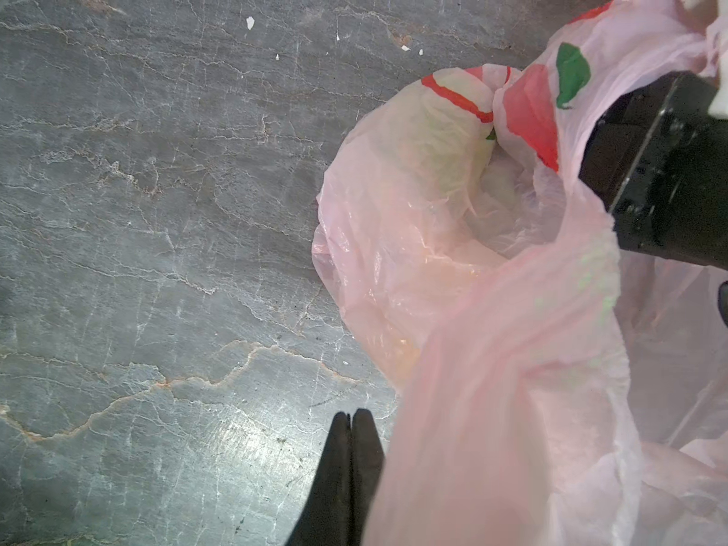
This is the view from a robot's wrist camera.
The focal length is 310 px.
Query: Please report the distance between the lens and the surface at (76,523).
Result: 0.196 meters.
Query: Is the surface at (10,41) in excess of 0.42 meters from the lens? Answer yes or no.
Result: No.
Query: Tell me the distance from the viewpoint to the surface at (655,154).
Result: 0.131 meters.
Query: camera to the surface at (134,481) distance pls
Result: 0.203 meters.
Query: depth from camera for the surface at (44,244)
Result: 0.203 meters.
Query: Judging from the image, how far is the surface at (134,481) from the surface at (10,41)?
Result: 0.308 meters.
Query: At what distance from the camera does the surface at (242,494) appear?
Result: 0.214 meters.
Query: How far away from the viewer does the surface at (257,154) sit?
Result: 0.233 meters.
